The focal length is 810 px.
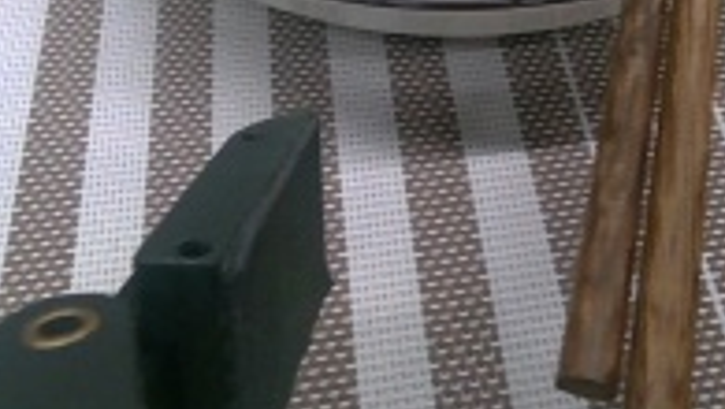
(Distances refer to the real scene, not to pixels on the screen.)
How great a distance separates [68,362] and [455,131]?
3.71 inches

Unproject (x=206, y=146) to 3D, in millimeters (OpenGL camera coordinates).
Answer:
(-28, 11, -151)

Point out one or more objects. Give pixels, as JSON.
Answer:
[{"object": "chopsticks", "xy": [685, 146]}]

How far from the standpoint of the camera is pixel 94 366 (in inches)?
2.58

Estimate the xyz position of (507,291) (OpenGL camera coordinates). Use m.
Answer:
(0.024, -0.014, -0.132)

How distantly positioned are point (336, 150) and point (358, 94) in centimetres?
1.3

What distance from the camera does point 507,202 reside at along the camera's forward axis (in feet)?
0.46

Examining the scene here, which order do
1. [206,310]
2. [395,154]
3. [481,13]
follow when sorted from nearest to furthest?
[206,310] → [481,13] → [395,154]

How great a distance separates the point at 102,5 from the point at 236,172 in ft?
0.34

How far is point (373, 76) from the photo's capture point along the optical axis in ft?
0.51

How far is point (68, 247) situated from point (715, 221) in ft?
0.36

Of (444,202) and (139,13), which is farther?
(139,13)

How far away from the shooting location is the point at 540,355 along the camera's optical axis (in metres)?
0.13

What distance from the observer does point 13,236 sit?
0.477ft

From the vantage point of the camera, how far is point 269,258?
0.259 feet

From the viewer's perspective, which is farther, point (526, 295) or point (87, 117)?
point (87, 117)

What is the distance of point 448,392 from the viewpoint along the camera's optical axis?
0.410 feet

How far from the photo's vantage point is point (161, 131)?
6.04 inches
